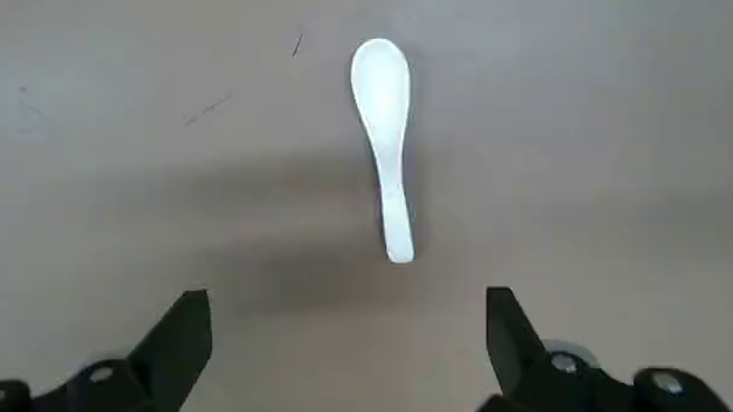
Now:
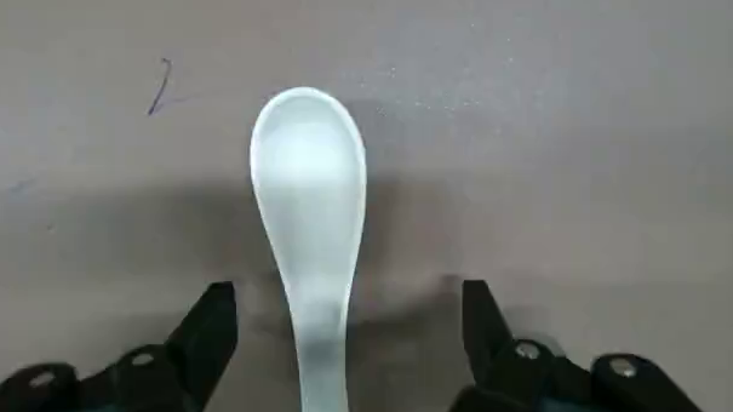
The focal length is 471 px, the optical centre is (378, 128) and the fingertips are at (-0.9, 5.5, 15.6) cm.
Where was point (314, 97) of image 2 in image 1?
[382, 44]
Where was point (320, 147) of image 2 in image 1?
[387, 74]
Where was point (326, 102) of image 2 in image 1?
[388, 47]
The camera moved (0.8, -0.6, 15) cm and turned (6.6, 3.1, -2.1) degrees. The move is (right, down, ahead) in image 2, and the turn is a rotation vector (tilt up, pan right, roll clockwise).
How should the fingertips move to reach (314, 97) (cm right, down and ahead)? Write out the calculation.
Match in image 1: (382, 44)
Lens distortion: small
With the camera's turn undone = (382, 44) rotated by (-6.6, -3.1, 2.1) degrees = (359, 99)
Shift in x = 359 − 314 = 45 px
Pixels from centre = 359 − 378 = -19 px
Depth = (focal length × move right − pixels from centre × move ahead) ÷ shift = (471 × 0.8 − (-19) × 15) ÷ 45 = (376.8 − (-285)) ÷ 45 = 661.8 ÷ 45 = 14.7 cm
Right of the camera = (x − centre x) × depth ÷ focal length = (314 − 378) × 14.7 ÷ 471 = -2.0 cm
Down from the camera = (y − centre y) × depth ÷ focal length = (97 − 128) × 14.7 ÷ 471 = -1.0 cm
From the fingertips = (right, down, depth) − fingertips = (-2.0, -1.0, 14.7) − (-0.9, 5.5, 15.6) = (-1.1, -6.5, -0.9) cm
Would closing now pinch that exact spot? no
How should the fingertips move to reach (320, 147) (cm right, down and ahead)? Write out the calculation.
Match in image 1: (387, 74)
Lens distortion: small
With the camera's turn undone = (387, 74) rotated by (-6.6, -3.1, 2.1) degrees = (362, 128)
Shift in x = 362 − 320 = 42 px
Pixels from centre = 362 − 378 = -16 px
Depth = (focal length × move right − pixels from centre × move ahead) ÷ shift = (471 × 0.8 − (-16) × 15) ÷ 42 = (376.8 − (-240)) ÷ 42 = 616.8 ÷ 42 = 14.7 cm
Right of the camera = (x − centre x) × depth ÷ focal length = (320 − 378) × 14.7 ÷ 471 = -1.8 cm
Down from the camera = (y − centre y) × depth ÷ focal length = (147 − 128) × 14.7 ÷ 471 = 0.6 cm
From the fingertips = (right, down, depth) − fingertips = (-1.8, 0.6, 14.7) − (-0.9, 5.5, 15.6) = (-0.9, -4.9, -0.9) cm
Would closing now pinch that exact spot? no
